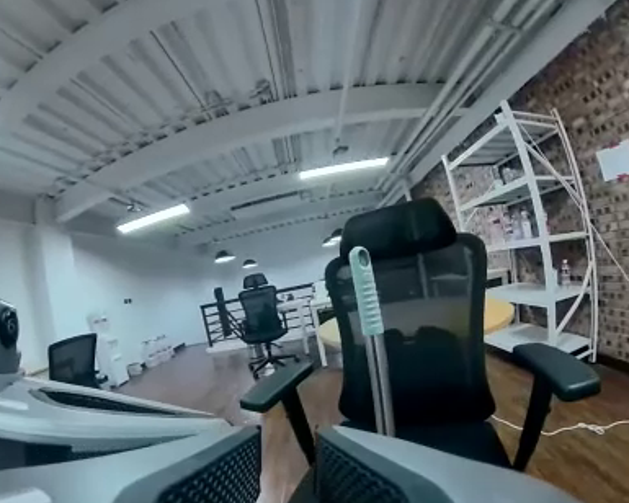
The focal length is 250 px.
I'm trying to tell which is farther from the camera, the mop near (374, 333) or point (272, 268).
Point (272, 268) is the farther one.
